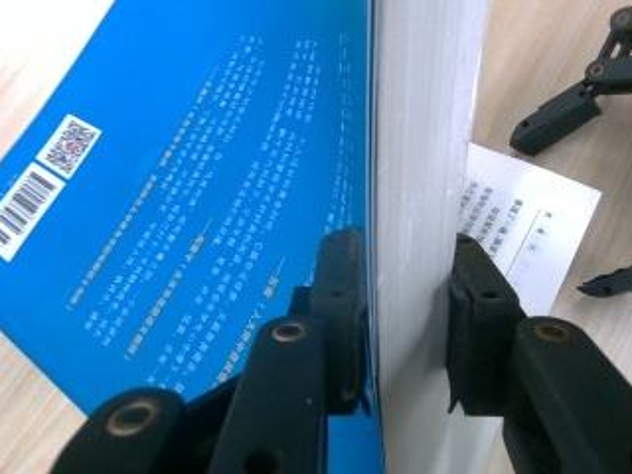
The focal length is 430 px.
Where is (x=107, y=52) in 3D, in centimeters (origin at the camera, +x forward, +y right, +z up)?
(25.3, -11.8, 10.5)

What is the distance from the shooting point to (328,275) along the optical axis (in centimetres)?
8.9

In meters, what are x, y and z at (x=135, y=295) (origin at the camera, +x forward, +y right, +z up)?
(0.222, -0.090, -0.029)

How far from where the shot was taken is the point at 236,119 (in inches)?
9.05

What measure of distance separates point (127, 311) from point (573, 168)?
240mm

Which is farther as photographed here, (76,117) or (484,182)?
(76,117)

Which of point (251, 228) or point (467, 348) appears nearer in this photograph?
point (467, 348)

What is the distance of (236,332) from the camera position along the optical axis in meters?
0.209

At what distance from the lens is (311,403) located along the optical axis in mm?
55

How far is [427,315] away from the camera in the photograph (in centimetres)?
8.6

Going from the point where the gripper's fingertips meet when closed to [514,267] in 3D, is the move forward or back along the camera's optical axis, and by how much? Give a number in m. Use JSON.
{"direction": "forward", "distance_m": 0.093}

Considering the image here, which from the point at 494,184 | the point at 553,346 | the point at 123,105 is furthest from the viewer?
the point at 123,105

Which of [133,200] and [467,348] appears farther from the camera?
[133,200]

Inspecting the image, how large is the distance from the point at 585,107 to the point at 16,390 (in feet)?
1.001

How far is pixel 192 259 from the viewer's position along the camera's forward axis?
22.1 centimetres

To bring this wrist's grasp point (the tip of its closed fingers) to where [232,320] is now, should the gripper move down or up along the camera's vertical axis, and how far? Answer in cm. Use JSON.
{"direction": "down", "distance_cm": 3.3}

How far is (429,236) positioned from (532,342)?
27mm

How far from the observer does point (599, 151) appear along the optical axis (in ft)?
0.704

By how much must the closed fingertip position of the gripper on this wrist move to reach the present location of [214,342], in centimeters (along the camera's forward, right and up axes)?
(9.8, -6.8, -4.3)

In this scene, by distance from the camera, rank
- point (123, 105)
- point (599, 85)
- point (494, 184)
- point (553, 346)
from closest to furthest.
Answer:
point (553, 346) → point (599, 85) → point (494, 184) → point (123, 105)

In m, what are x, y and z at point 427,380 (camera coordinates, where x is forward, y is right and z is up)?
(0.092, 0.024, -0.031)

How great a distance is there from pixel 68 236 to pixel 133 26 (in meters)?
0.125

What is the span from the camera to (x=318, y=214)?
8.17 inches

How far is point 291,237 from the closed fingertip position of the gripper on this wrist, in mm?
102

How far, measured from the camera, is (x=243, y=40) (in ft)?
0.789

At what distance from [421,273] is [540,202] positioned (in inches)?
6.37

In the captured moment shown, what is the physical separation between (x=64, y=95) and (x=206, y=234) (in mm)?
118
